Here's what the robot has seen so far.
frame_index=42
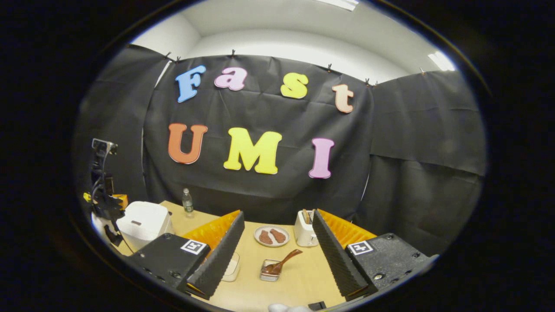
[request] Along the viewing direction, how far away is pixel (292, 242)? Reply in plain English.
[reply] From the viewpoint of this photo, pixel (292, 242) is 0.63 m away.
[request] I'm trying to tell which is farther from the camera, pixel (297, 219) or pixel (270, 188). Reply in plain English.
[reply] Between pixel (297, 219) and pixel (270, 188), the greater distance from the camera belongs to pixel (270, 188).
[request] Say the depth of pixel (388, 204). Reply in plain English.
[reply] Pixel (388, 204) is at a depth of 0.68 m.
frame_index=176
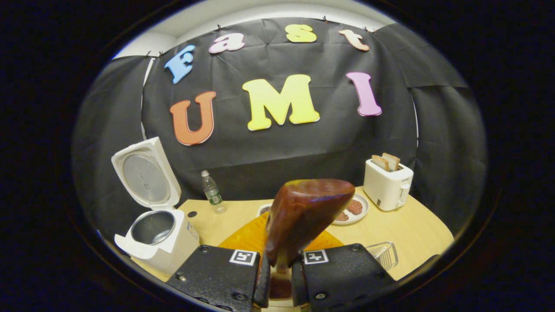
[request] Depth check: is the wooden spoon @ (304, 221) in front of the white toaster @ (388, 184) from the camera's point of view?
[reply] yes
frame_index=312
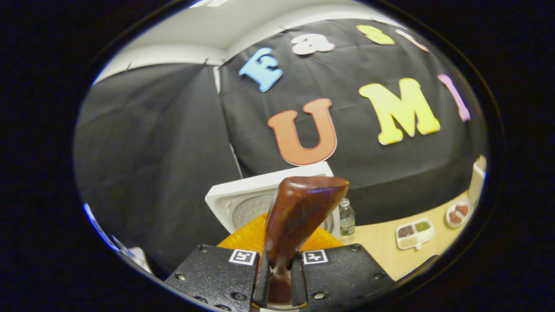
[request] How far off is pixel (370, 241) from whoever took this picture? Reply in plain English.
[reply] The z-distance from the camera to pixel (370, 241) is 0.34 m.
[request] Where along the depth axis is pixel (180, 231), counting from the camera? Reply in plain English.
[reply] The photo places pixel (180, 231) at a depth of 0.55 m.
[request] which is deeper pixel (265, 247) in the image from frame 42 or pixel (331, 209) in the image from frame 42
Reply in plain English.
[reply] Of the pair pixel (265, 247) in the image from frame 42 and pixel (331, 209) in the image from frame 42, the one farther out is pixel (331, 209) in the image from frame 42.
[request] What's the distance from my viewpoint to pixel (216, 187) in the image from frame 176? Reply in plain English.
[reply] Looking through the camera, pixel (216, 187) in the image from frame 176 is about 0.53 m away.
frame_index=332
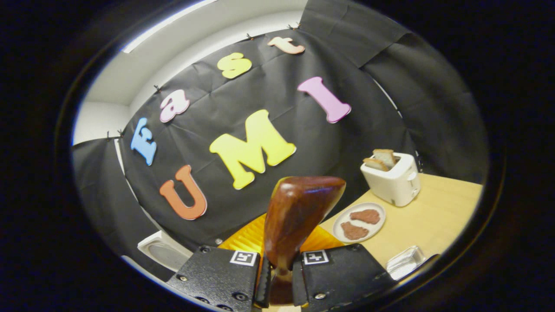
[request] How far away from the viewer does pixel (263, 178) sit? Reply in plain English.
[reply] Along the camera's viewing axis, pixel (263, 178) is 0.64 m out.
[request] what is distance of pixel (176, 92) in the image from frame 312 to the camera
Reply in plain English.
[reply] Pixel (176, 92) in the image from frame 312 lies at roughly 0.65 m from the camera.
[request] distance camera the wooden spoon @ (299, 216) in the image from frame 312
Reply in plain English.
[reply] The camera depth at the wooden spoon @ (299, 216) in the image from frame 312 is 0.05 m.
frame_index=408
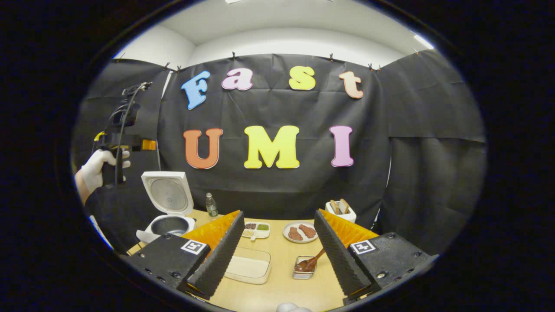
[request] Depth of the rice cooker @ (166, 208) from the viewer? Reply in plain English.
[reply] The distance between the lens and the rice cooker @ (166, 208) is 0.46 m.
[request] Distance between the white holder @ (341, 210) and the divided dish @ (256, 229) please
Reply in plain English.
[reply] distance from the white holder @ (341, 210) to the divided dish @ (256, 229) is roughly 0.46 m
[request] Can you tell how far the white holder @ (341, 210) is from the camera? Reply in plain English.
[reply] The photo places the white holder @ (341, 210) at a depth of 0.62 m.
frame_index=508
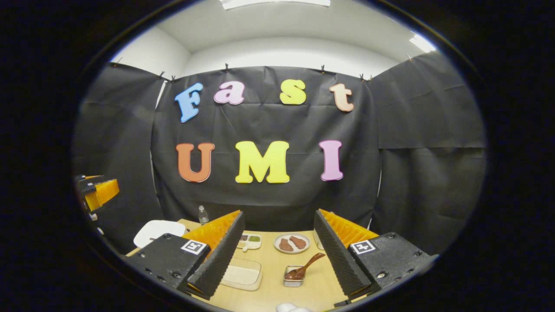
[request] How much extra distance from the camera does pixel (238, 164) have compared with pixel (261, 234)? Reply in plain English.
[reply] Relative to the camera, pixel (238, 164) is deeper than pixel (261, 234) by 0.14 m.
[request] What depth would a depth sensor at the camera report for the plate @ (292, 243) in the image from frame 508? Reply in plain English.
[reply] The estimated depth of the plate @ (292, 243) in the image from frame 508 from the camera is 0.63 m.
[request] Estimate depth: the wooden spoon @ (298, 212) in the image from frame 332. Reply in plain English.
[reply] From the lens, the wooden spoon @ (298, 212) in the image from frame 332 is about 0.05 m away.
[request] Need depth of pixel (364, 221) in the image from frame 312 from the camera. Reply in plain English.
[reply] Pixel (364, 221) in the image from frame 312 sits 0.49 m from the camera.
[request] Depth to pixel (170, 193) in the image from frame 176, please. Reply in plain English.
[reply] Pixel (170, 193) in the image from frame 176 is at a depth of 0.30 m.
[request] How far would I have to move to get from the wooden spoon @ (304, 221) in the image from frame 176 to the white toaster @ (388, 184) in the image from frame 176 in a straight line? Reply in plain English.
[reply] The wooden spoon @ (304, 221) in the image from frame 176 and the white toaster @ (388, 184) in the image from frame 176 are 0.45 m apart.
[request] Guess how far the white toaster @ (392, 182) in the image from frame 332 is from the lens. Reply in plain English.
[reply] The distance between the lens and the white toaster @ (392, 182) in the image from frame 332 is 0.30 m.
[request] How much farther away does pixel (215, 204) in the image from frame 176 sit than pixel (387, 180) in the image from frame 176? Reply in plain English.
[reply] Along the depth axis, pixel (215, 204) in the image from frame 176 lies beyond pixel (387, 180) in the image from frame 176 by 0.18 m.
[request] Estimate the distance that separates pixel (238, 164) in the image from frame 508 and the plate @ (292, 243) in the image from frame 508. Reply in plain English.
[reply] Pixel (238, 164) in the image from frame 508 and the plate @ (292, 243) in the image from frame 508 are 0.64 m apart.
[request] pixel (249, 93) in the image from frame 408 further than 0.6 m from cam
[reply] yes
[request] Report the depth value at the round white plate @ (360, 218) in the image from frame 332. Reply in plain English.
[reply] The estimated depth of the round white plate @ (360, 218) in the image from frame 332 from the camera is 0.40 m.
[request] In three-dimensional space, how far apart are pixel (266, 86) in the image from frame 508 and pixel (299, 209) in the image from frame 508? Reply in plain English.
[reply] The direct distance between pixel (266, 86) in the image from frame 508 and pixel (299, 209) in the image from frame 508 works out to 1.05 m.
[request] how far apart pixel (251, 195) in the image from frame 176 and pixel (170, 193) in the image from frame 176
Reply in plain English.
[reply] Taking depth into account, pixel (251, 195) in the image from frame 176 and pixel (170, 193) in the image from frame 176 are 0.45 m apart.
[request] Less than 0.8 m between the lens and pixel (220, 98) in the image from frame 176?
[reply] yes
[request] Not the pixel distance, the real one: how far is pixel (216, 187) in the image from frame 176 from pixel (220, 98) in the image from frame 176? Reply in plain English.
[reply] The Euclidean distance from pixel (216, 187) in the image from frame 176 to pixel (220, 98) in the image from frame 176 measures 0.49 m.
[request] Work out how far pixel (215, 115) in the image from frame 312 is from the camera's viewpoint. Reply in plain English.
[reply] Along the camera's viewing axis, pixel (215, 115) in the image from frame 312 is 0.67 m out.
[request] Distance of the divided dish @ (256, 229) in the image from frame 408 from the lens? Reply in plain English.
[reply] The camera depth at the divided dish @ (256, 229) in the image from frame 408 is 0.66 m.
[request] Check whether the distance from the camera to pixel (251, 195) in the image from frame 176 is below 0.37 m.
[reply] no
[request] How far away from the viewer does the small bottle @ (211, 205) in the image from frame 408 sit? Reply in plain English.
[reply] The depth of the small bottle @ (211, 205) in the image from frame 408 is 0.68 m.
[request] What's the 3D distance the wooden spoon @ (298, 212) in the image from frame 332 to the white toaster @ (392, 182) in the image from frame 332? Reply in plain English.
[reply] The direct distance between the wooden spoon @ (298, 212) in the image from frame 332 and the white toaster @ (392, 182) in the image from frame 332 works out to 0.41 m.
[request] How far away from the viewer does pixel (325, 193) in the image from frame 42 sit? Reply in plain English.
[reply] The photo places pixel (325, 193) in the image from frame 42 at a depth of 0.94 m.
